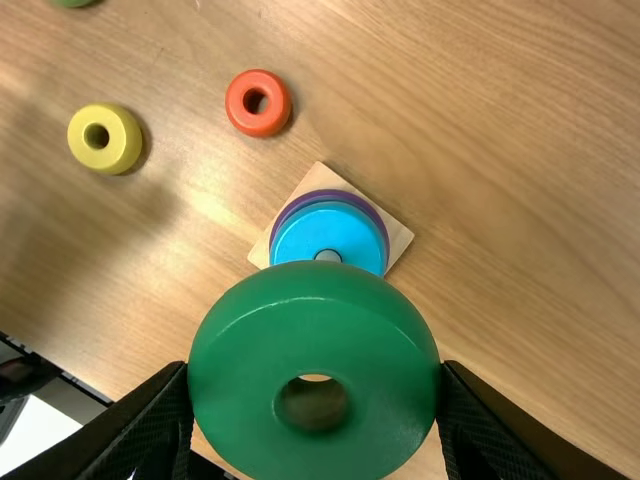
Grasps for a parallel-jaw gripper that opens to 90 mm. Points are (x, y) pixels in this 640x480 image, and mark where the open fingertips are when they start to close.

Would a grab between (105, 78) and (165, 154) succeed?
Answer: No

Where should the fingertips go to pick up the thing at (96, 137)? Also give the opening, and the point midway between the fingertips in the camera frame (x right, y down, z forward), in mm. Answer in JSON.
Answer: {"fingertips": [[108, 187], [117, 91]], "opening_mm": 68, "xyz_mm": [-144, -73, 276]}

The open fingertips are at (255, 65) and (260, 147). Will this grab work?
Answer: Yes

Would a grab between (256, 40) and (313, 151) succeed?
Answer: No

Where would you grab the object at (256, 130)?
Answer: [[229, 141], [294, 70]]

